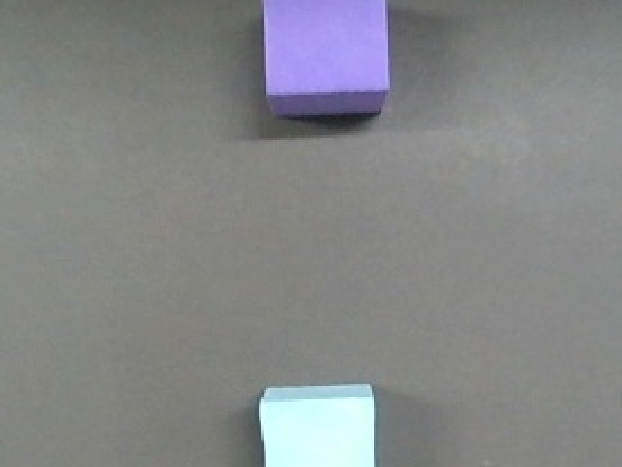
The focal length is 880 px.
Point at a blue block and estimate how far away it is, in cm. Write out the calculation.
Pixel: (316, 427)
Edges: (266, 455), (372, 450)
Size in pixels = √((372 − 266)² + (455 − 450)²) = 106 px
Physical size ≈ 5.3 cm
Distance = focal length × physical size / size in pixels = 880 × 5.3 / 106 = 44.0 cm
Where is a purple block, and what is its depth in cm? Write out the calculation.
Pixel: (327, 19)
Edges: (264, 44), (385, 39)
Size in pixels = √((385 − 264)² + (44 − 39)²) = 121 px
Physical size ≈ 6.0 cm
Distance = focal length × physical size / size in pixels = 880 × 6.0 / 121 = 43.6 cm
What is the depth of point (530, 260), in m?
0.491
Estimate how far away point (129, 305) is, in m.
0.493
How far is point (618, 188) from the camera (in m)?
0.487
